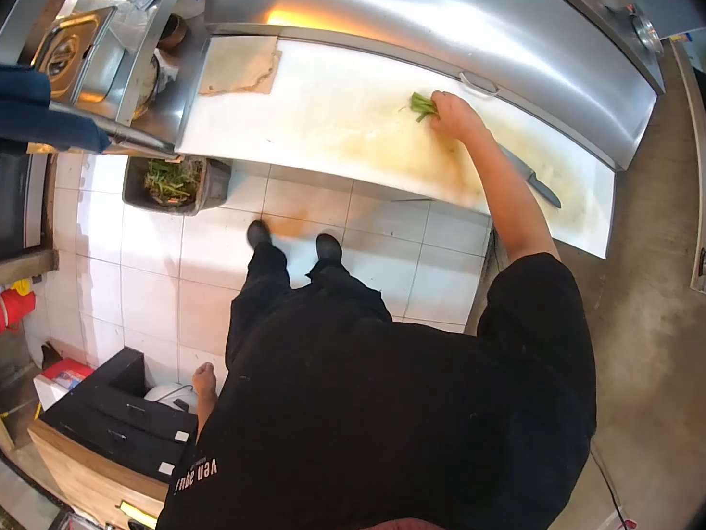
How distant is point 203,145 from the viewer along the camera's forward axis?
490mm

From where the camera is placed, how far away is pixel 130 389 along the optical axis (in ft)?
3.401

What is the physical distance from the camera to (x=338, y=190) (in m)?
1.297

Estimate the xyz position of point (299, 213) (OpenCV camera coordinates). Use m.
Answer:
(-0.237, -0.231, 1.309)

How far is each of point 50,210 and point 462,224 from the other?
90.84 inches

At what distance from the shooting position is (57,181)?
1.010m

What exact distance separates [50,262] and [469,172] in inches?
80.83

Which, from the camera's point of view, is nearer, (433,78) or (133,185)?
(433,78)

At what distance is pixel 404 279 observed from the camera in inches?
57.67

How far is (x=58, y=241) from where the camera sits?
108.5cm

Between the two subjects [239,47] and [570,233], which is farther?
[570,233]

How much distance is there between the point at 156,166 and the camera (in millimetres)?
849

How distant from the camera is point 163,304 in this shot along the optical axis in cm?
129.0

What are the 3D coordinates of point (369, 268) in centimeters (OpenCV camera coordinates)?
(7.7, 1.5, 142.4)

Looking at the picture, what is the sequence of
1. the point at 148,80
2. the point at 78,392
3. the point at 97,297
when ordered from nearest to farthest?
the point at 148,80 < the point at 78,392 < the point at 97,297

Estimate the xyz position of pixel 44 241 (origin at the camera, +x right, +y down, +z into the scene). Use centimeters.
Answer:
(-187.3, -13.9, 106.3)

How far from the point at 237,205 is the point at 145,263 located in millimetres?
583

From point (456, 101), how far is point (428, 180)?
168 millimetres

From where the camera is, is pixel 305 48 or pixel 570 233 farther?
pixel 570 233

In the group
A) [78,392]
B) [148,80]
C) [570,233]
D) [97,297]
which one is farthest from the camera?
[97,297]

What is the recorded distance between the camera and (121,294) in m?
1.236

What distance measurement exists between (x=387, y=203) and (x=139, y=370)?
1.549 m

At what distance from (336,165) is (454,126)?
0.761 feet
